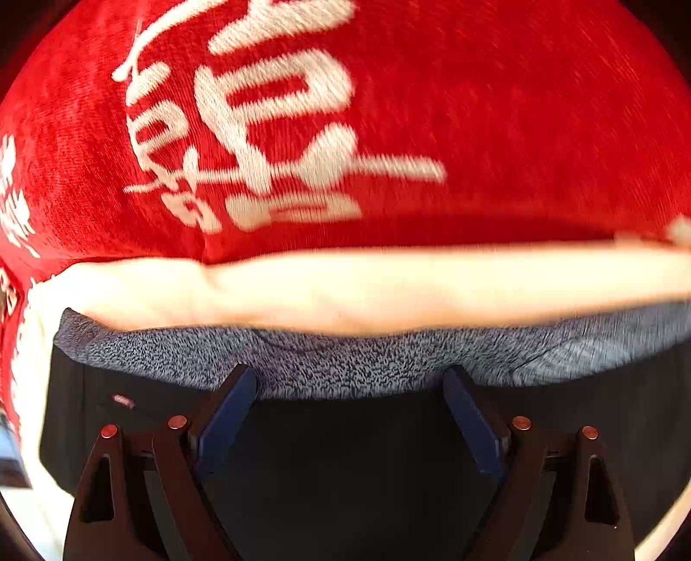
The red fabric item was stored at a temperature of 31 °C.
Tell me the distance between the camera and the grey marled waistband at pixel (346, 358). About 122 mm.
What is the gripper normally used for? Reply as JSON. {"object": "gripper", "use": "grasping and holding objects"}
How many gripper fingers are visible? There are two gripper fingers visible.
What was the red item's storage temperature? The red fabric item was stored at 31 °C.
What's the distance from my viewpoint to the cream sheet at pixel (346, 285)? About 127 mm.
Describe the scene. A wide-angle view shows a dark garment with a grey marled band lying on a cream surface. Behind it is a plush red fabric item with large pale characters on it. Two dark gripper fingers with blue inner pads reach in from the bottom.
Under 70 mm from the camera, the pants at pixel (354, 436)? No.
